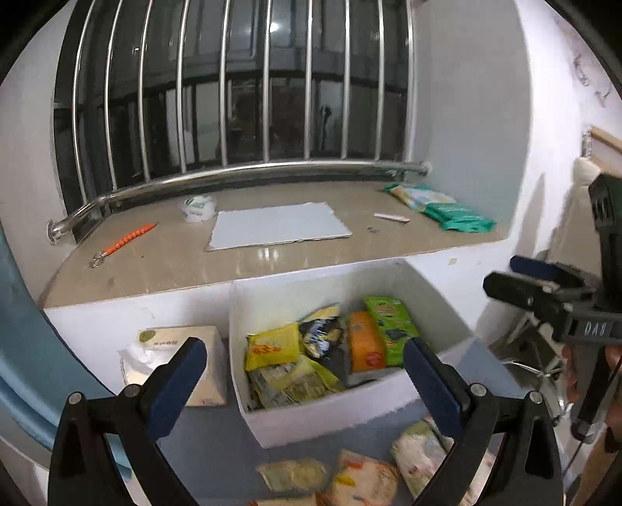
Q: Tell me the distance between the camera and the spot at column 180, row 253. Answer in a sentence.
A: The estimated depth of the spot at column 180, row 253 from the camera is 40.6 cm.
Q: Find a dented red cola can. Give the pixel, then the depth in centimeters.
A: I can't answer that: there isn't a dented red cola can in the photo.
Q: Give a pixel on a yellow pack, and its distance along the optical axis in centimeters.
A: column 272, row 346, 31.7 cm
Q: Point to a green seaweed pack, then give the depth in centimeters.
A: column 391, row 325, 34.6 cm
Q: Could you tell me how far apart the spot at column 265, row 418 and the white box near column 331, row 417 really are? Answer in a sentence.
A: distance from the spot at column 265, row 418 to the white box near column 331, row 417 is roughly 7.7 cm
